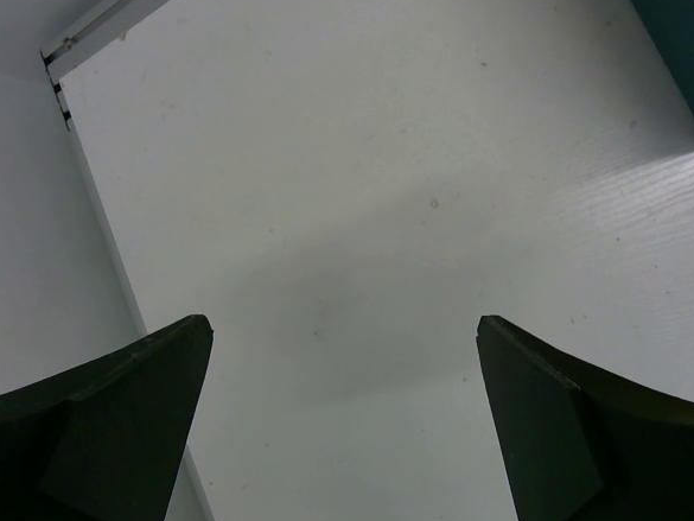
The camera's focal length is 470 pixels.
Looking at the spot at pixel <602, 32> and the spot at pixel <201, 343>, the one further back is the spot at pixel <602, 32>.
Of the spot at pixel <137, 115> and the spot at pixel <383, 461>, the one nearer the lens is the spot at pixel <383, 461>.
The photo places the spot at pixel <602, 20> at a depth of 0.281m.
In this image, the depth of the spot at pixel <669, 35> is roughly 0.246m.
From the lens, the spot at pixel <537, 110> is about 0.300m away.
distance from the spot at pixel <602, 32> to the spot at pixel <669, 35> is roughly 0.044m
